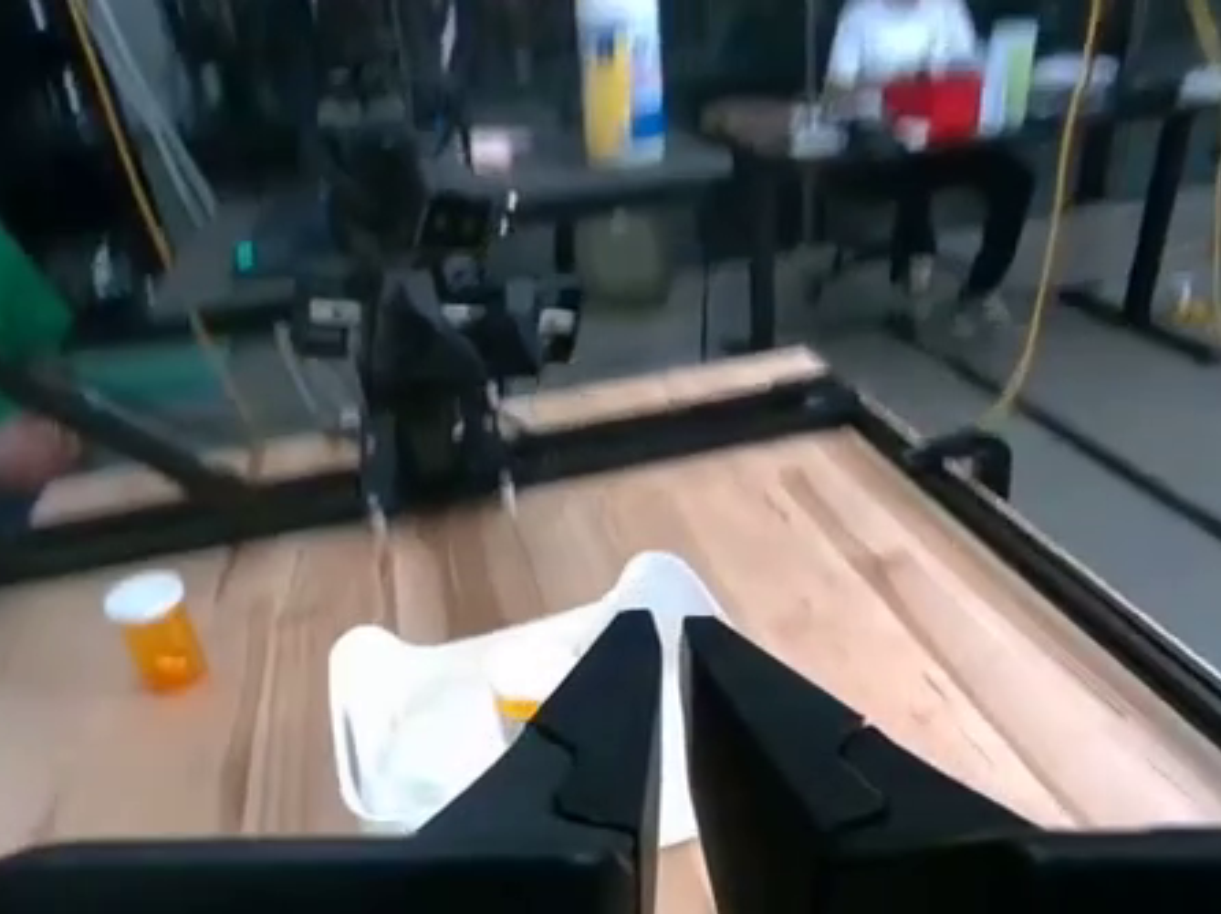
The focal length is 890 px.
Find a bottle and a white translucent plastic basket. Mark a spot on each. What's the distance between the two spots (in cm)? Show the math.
Bottle: pixel (625, 45), depth: about 114.5 cm
White translucent plastic basket: pixel (401, 680), depth: about 49.3 cm
Gap in the image plane: about 70.3 cm
Depth gap = 114.5 - 49.3 = 65.2 cm
Total distance = sqrt(gap in the image plane^2 + depth gap^2) = sqrt(70.3^2 + 65.2^2) = 95.9 cm
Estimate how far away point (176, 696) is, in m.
0.565
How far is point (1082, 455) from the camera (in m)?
2.295
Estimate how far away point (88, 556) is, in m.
0.709
